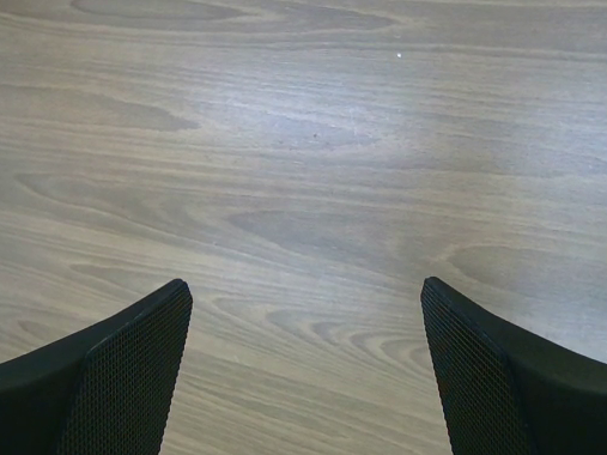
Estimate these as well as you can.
Prompt: What's the distance to the surface at 542,320 from the camera position?
Response: Approximately 27.8 centimeters

Prompt: Tell me how far into the scene the surface at 374,266 sits, measured from the camera.
Response: Approximately 31.2 centimeters

Prompt: How far is it from the surface at 202,28 over to the surface at 374,266?
Response: Approximately 20.5 centimeters

Prompt: What's the camera's distance to the surface at 128,71?
Response: Approximately 36.3 centimeters

Prompt: Depth to the surface at 277,29, please.
Response: Approximately 31.6 centimeters

Prompt: depth from camera for the surface at 202,28
Response: Approximately 33.6 centimeters

Prompt: What's the straight distance from the surface at 181,42 over to the surface at 277,29?
Response: Approximately 7.6 centimeters

Prompt: Estimate depth: the surface at 181,42.
Response: Approximately 34.3 centimeters

